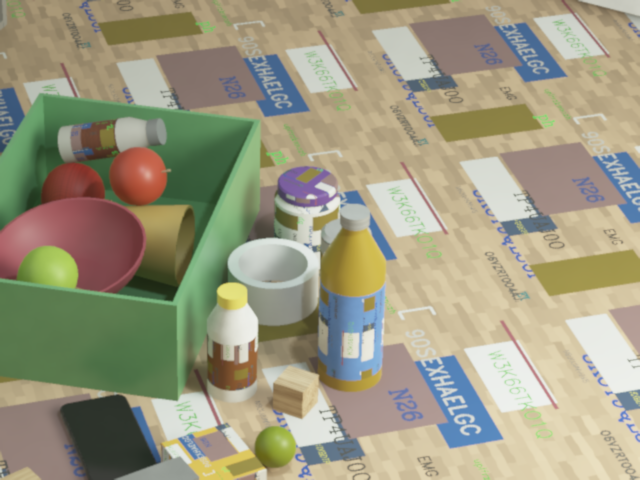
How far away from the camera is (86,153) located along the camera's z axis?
274.1 centimetres

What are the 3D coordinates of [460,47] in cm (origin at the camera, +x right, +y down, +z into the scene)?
(18.2, -25.0, 316.2)

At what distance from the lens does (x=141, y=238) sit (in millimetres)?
2595

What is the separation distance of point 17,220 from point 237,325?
1.032 feet

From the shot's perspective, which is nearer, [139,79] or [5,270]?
[5,270]

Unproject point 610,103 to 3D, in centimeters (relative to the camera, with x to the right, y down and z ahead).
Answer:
(36.3, -17.1, 304.8)

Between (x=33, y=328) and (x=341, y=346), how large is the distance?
0.316 m

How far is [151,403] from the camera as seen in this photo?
2.508 metres

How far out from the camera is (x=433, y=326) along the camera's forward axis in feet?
8.642

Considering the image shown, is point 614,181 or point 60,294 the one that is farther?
point 614,181

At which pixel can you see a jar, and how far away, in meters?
[305,205], 2.665 meters

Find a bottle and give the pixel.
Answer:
(232, 346)

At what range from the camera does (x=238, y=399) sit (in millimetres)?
2511

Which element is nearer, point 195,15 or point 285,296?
point 285,296

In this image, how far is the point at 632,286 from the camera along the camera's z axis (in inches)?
106.57

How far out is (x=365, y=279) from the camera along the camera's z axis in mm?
2457

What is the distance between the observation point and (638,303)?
2679 millimetres

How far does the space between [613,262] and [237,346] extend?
19.79 inches

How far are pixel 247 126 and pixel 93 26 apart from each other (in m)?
0.502
